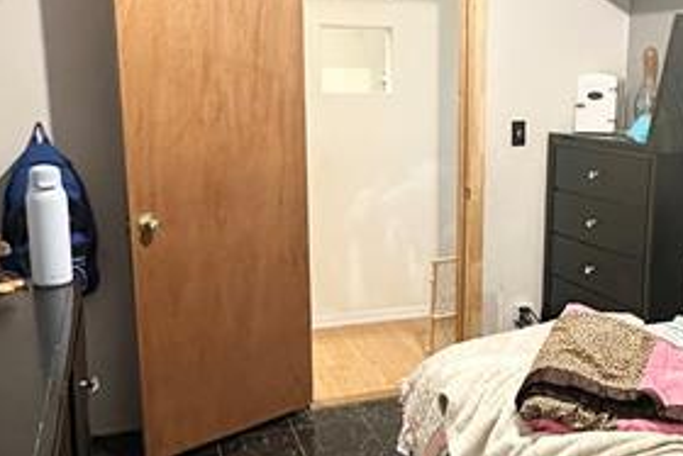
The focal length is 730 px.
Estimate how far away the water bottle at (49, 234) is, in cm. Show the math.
Edge pixels: (44, 164), (52, 289)
Actual size ≈ 32.7 cm
Size in the image = √((52 − 44)² + (289 − 164)²) = 125 px
Depth = focal length × actual size / size in the image = 730 × 32.7 / 125 = 191.0 cm
